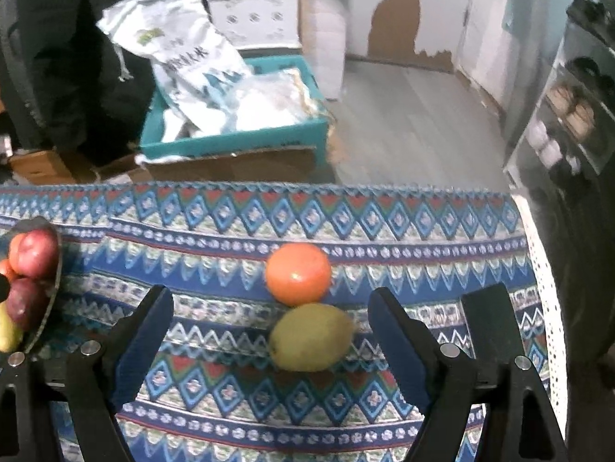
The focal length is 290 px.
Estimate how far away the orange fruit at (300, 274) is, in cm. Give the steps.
Actual size ~ 6.3 cm
Edge pixels: (265, 274), (331, 274)
Size in the image = 331 - 265 = 66 px
Depth = focal length * actual size / size in the image = 290 * 6.3 / 66 = 27.7 cm
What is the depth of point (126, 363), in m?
0.068
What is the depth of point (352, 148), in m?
0.957
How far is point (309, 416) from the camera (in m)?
0.224
